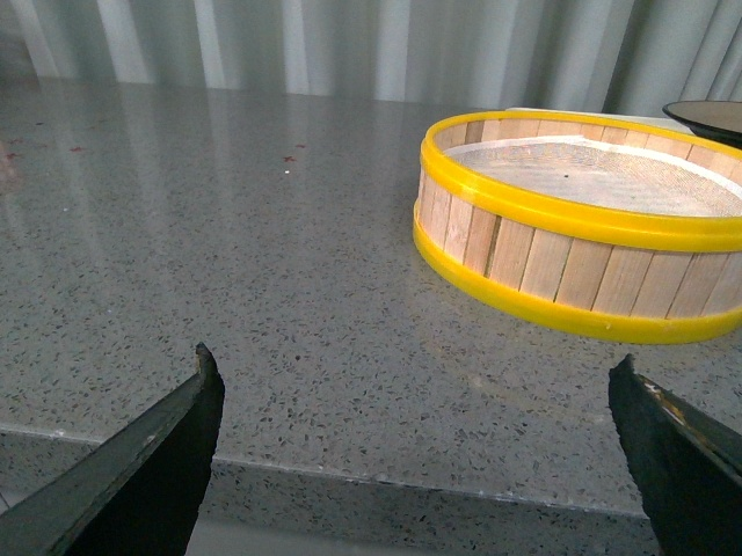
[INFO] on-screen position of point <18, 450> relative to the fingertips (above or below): below
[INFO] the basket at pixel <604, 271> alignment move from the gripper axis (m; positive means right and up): (+0.10, -0.03)
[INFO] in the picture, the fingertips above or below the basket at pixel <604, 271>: below
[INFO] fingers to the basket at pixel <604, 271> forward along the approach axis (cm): 11
